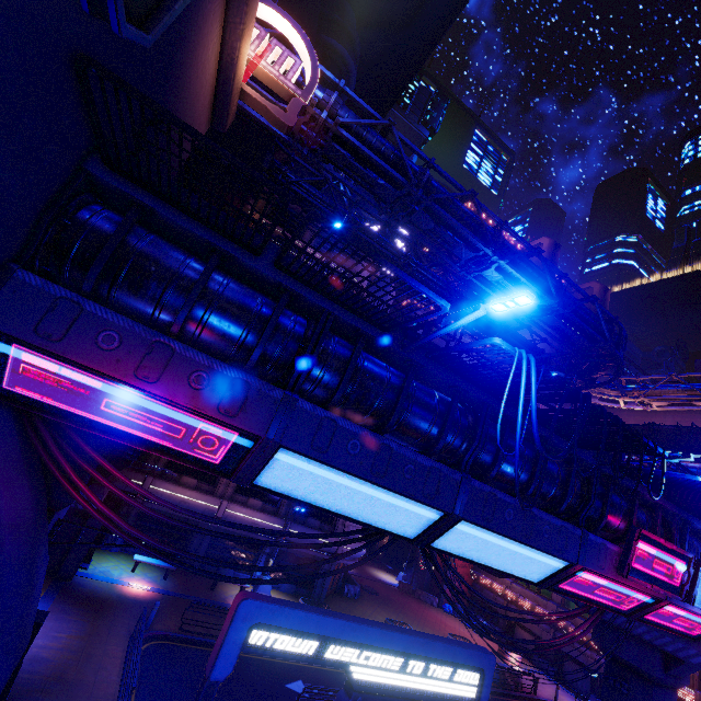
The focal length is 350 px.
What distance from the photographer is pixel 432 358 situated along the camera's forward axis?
8523mm

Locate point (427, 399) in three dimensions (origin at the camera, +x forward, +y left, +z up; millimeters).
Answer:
(8859, -1952, -1232)

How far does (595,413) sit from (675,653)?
52.3 ft

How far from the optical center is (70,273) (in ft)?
20.1

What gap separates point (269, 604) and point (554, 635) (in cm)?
3996

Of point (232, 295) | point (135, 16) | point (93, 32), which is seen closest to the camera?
point (135, 16)

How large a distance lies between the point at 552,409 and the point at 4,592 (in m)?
11.7

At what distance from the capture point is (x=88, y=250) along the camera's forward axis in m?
6.05

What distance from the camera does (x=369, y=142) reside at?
49.1 ft

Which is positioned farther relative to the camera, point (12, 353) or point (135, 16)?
point (12, 353)

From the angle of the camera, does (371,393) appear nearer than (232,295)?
No

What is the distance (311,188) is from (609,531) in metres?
22.3

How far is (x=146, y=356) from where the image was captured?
6.07 metres

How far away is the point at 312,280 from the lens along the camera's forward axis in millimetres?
7473

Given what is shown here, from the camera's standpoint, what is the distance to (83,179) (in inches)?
234

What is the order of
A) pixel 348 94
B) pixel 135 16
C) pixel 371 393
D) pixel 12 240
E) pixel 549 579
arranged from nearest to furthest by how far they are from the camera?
pixel 135 16, pixel 12 240, pixel 371 393, pixel 549 579, pixel 348 94

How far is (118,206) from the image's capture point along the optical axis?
6891 mm

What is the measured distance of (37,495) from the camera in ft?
22.5

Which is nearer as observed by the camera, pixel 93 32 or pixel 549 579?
pixel 93 32

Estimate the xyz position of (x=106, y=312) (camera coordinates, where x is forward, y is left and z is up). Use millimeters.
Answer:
(5898, 4101, 636)

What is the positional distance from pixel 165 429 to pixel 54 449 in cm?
186

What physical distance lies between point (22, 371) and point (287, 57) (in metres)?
12.5

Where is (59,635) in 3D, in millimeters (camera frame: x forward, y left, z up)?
(13406, 11123, -10914)
